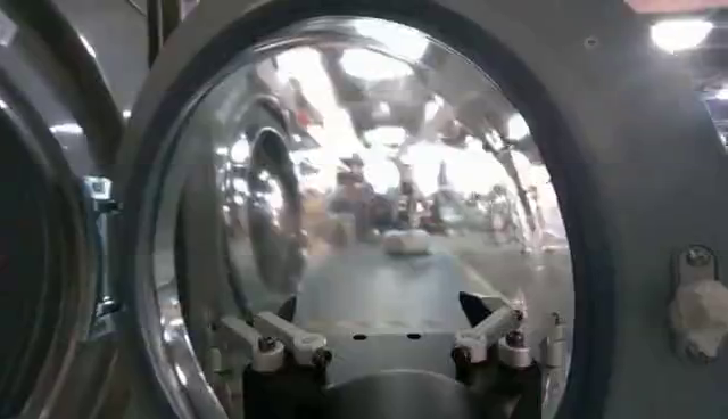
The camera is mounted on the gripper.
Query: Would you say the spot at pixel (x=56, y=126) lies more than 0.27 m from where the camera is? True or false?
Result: true
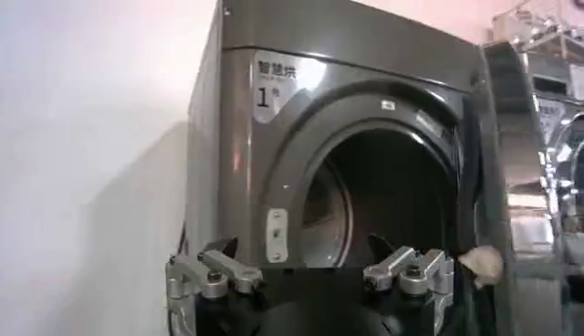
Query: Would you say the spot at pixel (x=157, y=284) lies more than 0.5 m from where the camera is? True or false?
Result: true
